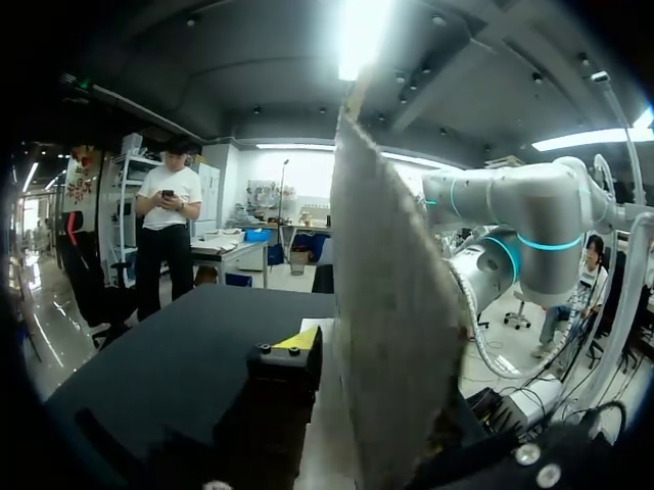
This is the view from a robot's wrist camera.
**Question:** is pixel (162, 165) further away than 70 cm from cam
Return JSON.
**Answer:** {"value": true}

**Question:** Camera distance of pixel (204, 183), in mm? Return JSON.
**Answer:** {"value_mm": 3263}

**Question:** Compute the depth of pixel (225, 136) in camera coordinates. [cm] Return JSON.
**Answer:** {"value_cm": 389.9}

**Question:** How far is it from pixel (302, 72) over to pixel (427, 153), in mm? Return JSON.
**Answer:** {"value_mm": 3168}

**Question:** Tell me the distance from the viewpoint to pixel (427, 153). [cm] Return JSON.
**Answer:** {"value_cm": 420.8}

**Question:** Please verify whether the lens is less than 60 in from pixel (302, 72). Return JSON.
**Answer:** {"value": false}

